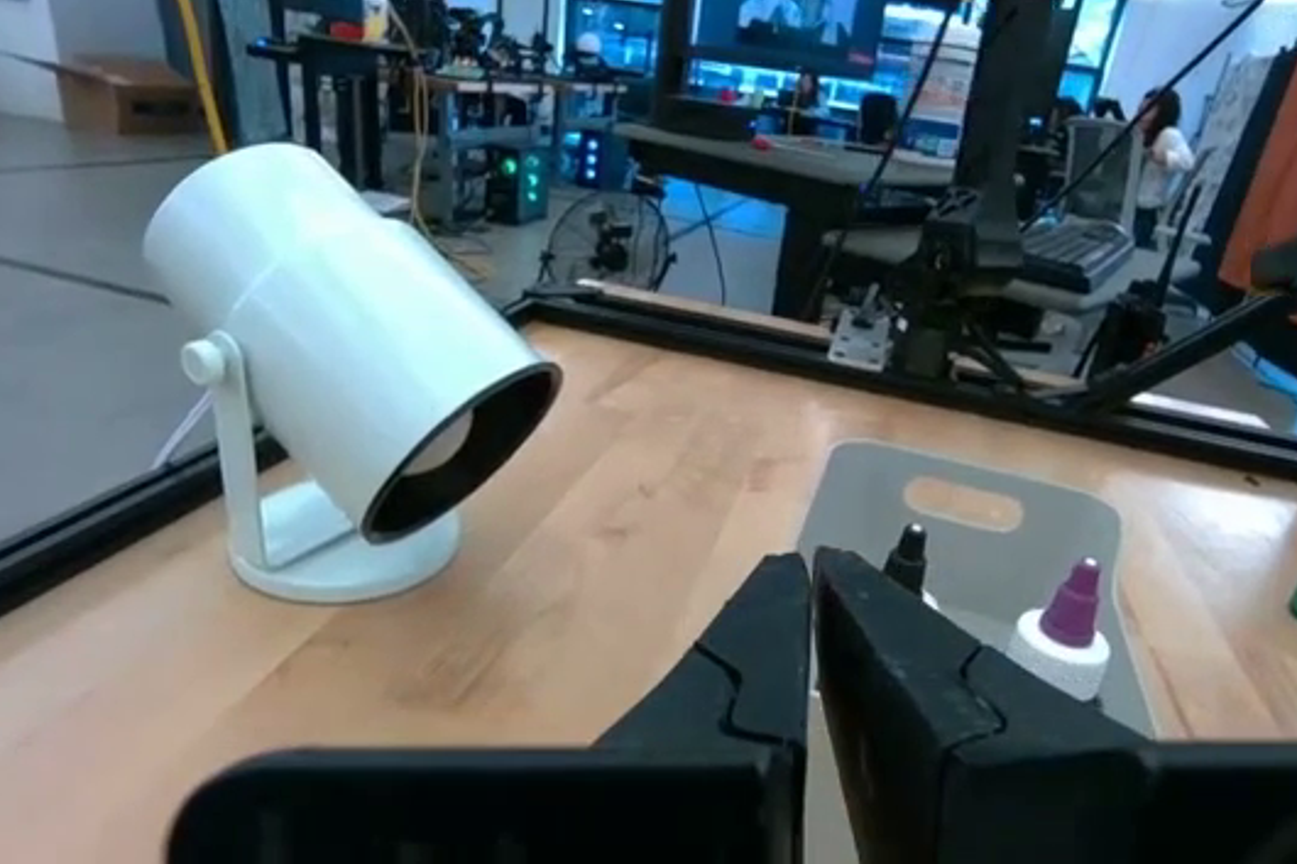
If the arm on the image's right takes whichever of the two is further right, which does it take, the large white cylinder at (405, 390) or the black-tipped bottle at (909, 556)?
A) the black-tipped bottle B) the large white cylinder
A
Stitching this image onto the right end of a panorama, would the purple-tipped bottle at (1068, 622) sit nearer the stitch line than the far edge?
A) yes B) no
B
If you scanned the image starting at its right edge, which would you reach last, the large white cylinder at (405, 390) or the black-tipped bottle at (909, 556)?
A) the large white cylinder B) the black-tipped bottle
A
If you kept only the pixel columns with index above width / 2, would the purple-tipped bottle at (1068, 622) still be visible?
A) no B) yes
B
